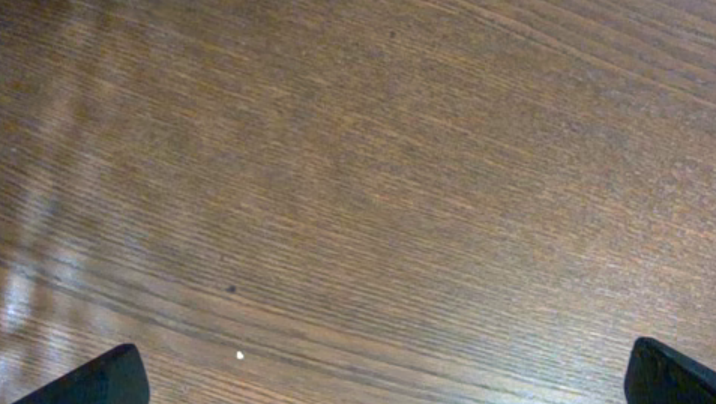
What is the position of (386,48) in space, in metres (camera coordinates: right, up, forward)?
(0.012, 0.064, 0.203)

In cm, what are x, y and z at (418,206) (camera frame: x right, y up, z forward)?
(2.6, -0.2, 20.6)

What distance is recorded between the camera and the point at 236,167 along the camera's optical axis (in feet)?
0.685

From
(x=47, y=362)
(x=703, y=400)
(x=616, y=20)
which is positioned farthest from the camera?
(x=47, y=362)

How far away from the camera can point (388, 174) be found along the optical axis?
20.6cm

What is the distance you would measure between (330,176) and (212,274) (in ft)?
0.215

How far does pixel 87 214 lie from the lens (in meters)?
0.213

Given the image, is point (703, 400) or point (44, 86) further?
point (44, 86)

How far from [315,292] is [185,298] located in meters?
0.056

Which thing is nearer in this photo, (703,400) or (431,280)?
(703,400)

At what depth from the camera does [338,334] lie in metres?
0.212

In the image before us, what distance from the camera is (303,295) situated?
21.1 centimetres

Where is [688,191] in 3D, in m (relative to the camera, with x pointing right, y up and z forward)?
(0.143, 0.004, 0.201)

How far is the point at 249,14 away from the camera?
0.204 m

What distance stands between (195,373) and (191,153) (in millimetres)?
94

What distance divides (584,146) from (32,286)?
0.243m

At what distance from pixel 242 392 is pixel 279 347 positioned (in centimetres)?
2.6

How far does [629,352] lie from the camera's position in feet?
0.677

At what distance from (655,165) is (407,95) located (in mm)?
111

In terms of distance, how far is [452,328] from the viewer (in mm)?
209

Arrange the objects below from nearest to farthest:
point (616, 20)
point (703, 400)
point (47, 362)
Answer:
point (703, 400) < point (616, 20) < point (47, 362)

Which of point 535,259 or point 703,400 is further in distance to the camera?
point 535,259

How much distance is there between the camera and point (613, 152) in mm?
201
